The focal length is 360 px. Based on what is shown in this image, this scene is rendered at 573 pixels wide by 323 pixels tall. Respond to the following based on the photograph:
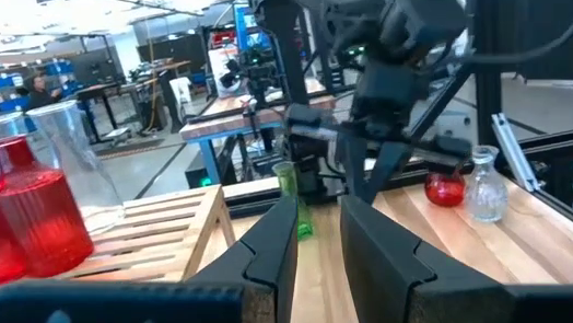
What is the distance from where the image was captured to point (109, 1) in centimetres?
479.1

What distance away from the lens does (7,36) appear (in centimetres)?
440.1

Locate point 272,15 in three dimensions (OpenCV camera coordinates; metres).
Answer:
(-0.023, -0.250, 0.600)

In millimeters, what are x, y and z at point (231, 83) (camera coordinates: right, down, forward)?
(-311, -440, 1992)

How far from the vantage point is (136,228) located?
388 mm

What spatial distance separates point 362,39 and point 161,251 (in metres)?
0.29

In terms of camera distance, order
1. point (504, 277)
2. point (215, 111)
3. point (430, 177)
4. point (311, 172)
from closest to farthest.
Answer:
point (504, 277), point (430, 177), point (311, 172), point (215, 111)

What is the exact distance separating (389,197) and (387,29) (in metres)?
0.41

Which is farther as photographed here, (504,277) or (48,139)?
(504,277)

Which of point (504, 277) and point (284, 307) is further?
point (504, 277)

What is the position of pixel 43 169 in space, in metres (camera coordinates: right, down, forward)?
(-0.224, 0.007, 0.326)

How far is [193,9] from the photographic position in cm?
503.4

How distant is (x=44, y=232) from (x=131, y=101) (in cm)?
546.6

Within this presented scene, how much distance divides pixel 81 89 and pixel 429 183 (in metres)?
5.45

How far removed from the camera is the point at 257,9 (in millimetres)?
599

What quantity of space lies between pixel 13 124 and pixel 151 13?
207.43 inches

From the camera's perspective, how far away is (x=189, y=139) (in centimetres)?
174.2

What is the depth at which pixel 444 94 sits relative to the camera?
65.8cm

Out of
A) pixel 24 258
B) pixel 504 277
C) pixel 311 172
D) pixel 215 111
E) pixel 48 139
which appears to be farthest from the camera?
pixel 215 111

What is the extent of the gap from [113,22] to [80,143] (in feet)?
17.66

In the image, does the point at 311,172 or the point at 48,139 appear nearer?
the point at 48,139

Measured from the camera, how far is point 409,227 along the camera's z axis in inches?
22.62

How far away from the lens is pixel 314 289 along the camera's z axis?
488 mm
